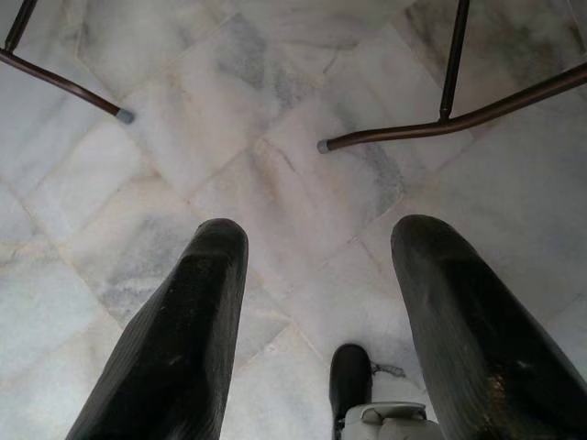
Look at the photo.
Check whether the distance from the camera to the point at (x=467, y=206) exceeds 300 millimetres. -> yes
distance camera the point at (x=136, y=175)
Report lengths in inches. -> Around 29.6 inches.
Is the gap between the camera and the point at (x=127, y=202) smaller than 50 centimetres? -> no
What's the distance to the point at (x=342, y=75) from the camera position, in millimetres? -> The camera is 768 millimetres from the point at (x=342, y=75).
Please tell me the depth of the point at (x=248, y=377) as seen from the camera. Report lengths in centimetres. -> Roughly 65.1 centimetres.
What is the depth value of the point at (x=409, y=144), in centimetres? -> Depth: 72.2 centimetres.
